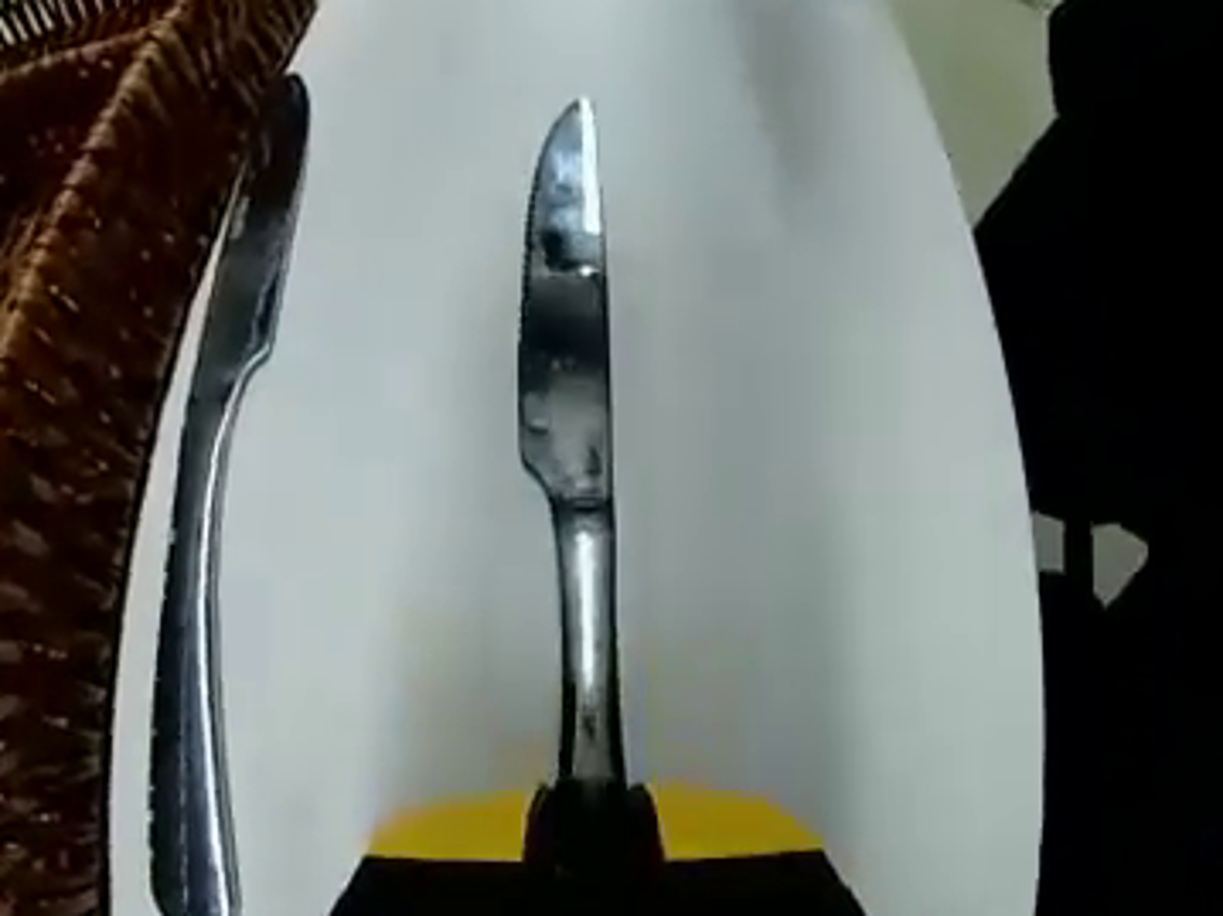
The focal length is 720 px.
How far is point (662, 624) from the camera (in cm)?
12.9
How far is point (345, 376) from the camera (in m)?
0.15
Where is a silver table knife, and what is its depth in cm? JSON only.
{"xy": [567, 420], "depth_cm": 13.6}
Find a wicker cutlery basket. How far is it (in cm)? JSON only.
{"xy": [28, 182], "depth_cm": 16.0}
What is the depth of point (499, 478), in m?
0.14
